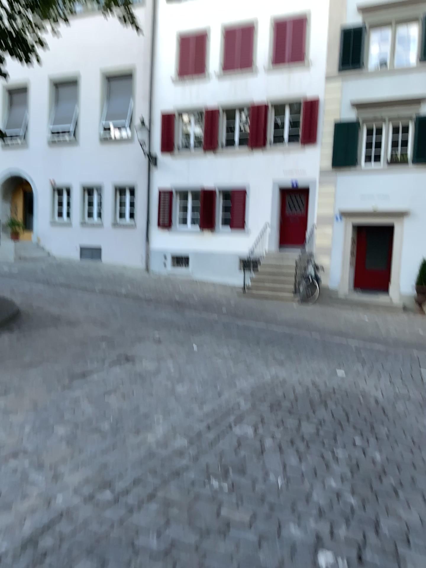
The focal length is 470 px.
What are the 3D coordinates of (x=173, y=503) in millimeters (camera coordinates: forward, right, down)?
(2465, -204, 1177)

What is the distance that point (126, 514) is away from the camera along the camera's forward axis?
2.31m

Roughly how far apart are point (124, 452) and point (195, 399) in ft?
4.36

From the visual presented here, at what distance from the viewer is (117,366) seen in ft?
16.3

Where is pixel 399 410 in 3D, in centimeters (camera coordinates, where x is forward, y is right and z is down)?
(456, 181, 128)

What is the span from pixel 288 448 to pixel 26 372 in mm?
2510

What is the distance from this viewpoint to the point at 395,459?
133 inches

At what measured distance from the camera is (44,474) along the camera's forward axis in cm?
263

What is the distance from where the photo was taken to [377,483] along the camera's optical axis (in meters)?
2.97

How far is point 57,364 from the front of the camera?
15.6ft

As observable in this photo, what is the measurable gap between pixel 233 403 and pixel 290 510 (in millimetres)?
1757

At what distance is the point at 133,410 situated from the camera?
3.81 metres

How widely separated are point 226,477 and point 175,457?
15.0 inches

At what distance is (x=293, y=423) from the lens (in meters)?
3.92

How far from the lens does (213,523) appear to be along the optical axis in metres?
2.32

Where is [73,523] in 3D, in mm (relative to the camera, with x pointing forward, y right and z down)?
(2203, -647, 1145)
